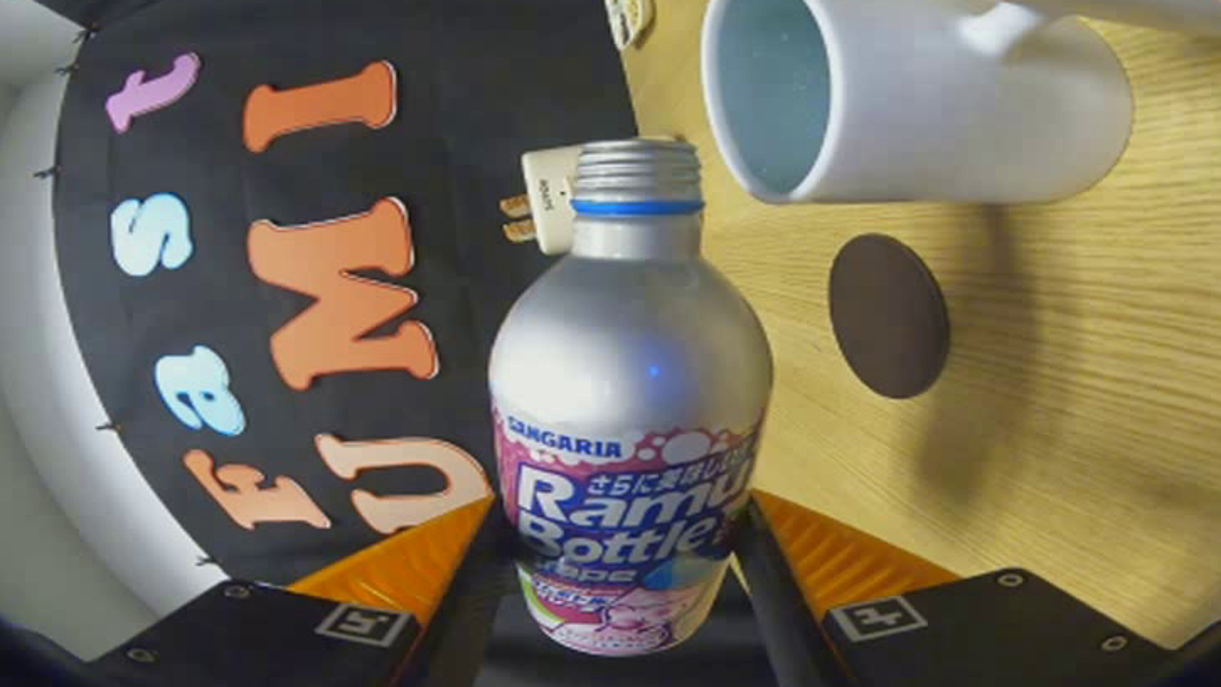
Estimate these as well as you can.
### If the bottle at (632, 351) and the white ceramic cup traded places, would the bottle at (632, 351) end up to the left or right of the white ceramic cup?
right

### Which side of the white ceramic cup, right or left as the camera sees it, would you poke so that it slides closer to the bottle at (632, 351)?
right

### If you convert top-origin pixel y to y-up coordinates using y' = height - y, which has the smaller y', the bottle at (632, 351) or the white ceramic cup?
the bottle

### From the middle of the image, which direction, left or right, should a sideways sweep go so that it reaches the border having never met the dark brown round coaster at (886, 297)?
left

